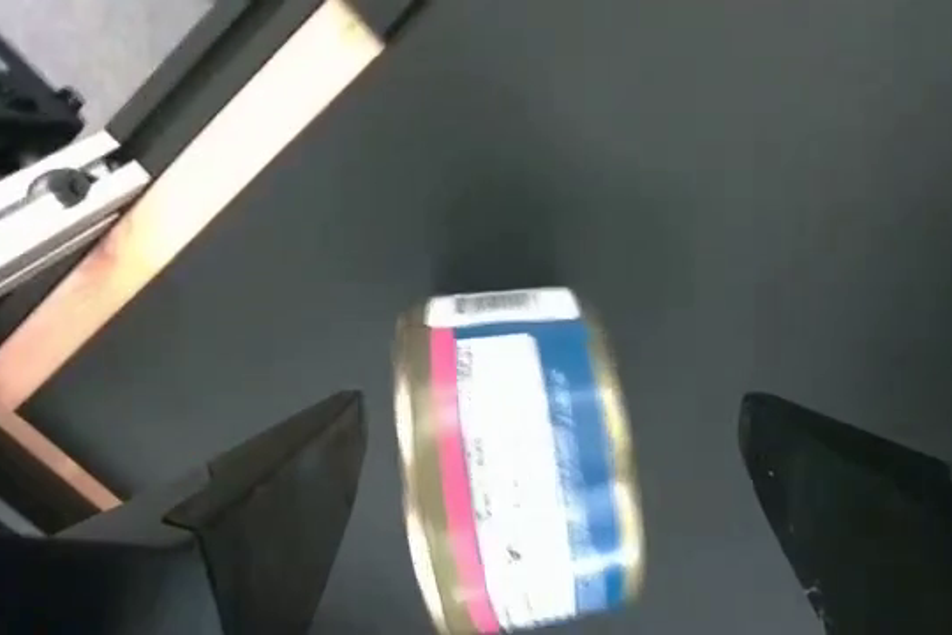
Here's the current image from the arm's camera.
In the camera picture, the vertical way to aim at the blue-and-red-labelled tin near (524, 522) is down.
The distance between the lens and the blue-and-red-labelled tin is eleven centimetres.
